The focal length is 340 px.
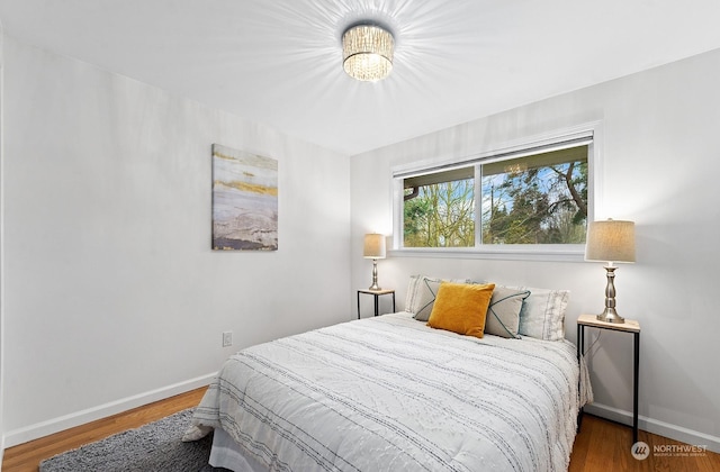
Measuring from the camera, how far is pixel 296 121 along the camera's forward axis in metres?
3.20

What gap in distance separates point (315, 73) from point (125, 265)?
6.24ft

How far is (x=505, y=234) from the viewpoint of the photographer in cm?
305

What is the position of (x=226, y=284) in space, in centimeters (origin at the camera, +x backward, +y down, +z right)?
(-298, 43, -117)

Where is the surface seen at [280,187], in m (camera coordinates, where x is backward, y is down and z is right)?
(-3.44, -0.50, -0.80)

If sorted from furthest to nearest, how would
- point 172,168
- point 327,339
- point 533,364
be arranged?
point 172,168 > point 327,339 > point 533,364

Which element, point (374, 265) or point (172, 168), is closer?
point (172, 168)

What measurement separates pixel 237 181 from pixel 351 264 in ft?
5.73

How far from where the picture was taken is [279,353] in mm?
1918

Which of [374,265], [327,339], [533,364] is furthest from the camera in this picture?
[374,265]

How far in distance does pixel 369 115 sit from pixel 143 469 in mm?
2887

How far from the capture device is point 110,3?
5.55 feet

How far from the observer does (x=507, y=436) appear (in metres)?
1.18

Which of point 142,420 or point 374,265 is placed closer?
point 142,420

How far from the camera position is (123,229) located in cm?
239

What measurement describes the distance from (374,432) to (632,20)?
2.37 meters

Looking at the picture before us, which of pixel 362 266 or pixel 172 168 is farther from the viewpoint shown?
pixel 362 266

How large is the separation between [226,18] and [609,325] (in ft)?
9.25

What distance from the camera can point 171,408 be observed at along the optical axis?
244 centimetres

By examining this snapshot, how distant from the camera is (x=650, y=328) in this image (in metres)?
2.21

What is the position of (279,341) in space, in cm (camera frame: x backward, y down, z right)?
(-216, 67, -51)

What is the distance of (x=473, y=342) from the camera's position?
7.27 feet

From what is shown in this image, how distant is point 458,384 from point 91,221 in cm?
247
